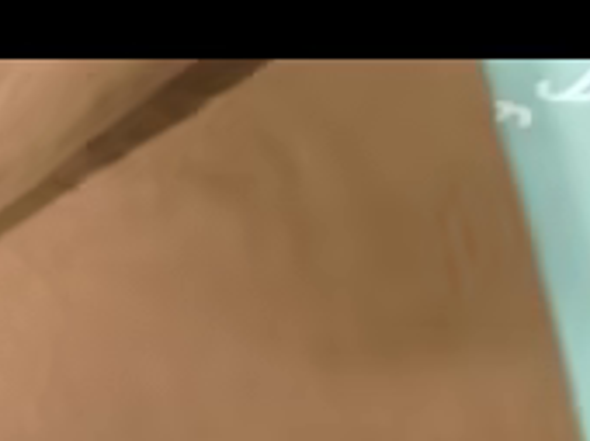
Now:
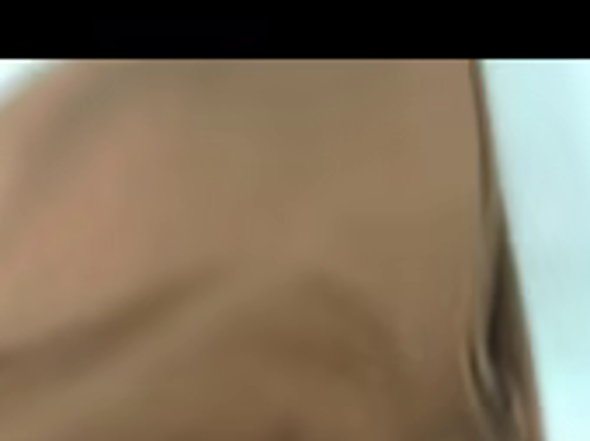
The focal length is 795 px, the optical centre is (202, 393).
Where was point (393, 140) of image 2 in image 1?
out of view
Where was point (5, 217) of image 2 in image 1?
out of view
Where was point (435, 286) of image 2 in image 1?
out of view
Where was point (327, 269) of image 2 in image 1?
out of view
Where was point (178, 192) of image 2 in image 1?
out of view
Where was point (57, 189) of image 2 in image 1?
out of view
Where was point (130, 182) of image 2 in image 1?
out of view
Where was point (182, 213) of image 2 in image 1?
out of view
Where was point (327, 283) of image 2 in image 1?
out of view
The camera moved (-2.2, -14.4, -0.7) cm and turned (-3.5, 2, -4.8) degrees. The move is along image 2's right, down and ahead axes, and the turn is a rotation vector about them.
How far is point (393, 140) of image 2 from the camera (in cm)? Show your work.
In image 1: out of view, so can't triangulate
Depth by eye ≈ 20.3 cm
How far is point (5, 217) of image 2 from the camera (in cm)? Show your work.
In image 1: out of view, so can't triangulate
Depth by eye ≈ 29.8 cm
